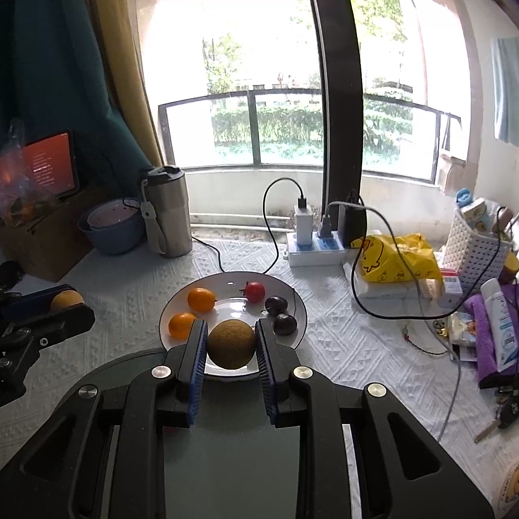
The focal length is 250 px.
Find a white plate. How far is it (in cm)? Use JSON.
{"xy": [228, 285], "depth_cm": 35.8}
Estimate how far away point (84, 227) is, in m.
0.44
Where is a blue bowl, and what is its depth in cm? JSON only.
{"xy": [117, 238], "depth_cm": 45.1}
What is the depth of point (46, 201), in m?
0.40
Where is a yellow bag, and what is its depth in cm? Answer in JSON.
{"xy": [383, 265], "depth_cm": 28.5}
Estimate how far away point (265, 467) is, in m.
0.16
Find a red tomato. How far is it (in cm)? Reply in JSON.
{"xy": [254, 290], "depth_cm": 32.9}
